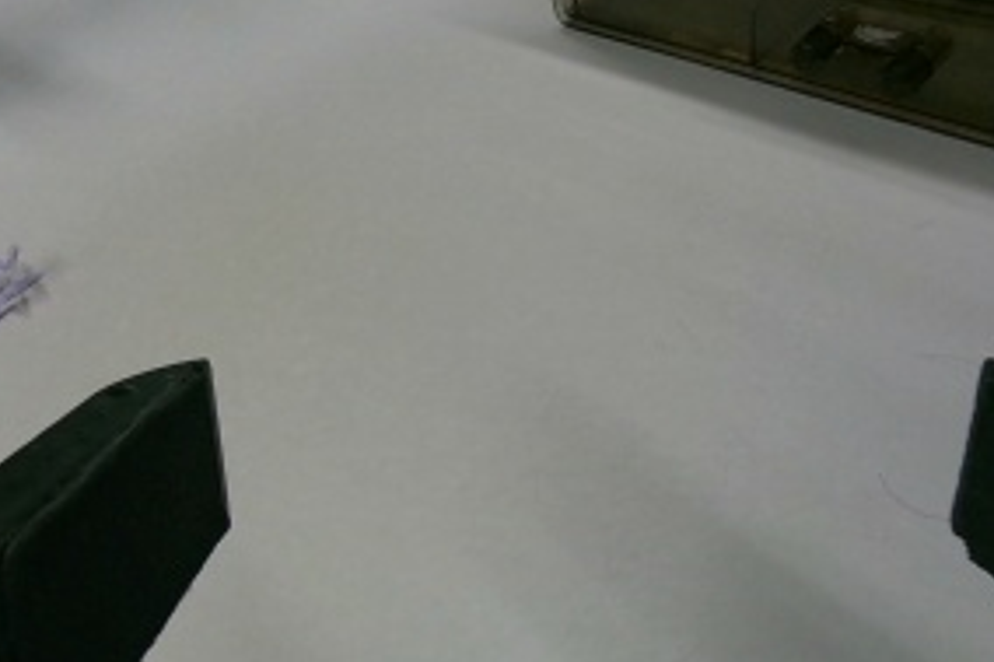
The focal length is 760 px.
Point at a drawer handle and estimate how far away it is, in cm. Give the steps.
Location: (911, 50)
Edge pixels: (802, 38), (939, 66)
Size in the image = √((939 - 802)² + (66 - 38)²) = 140 px
Actual size ≈ 3.5 cm
Distance from the camera = focal length · actual size / size in the image = 760 · 3.5 / 140 = 19.0 cm
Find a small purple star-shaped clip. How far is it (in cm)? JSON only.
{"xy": [1, 299], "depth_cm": 26.0}
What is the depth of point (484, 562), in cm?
15.7
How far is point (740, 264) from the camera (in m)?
0.19
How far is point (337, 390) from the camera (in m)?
0.20
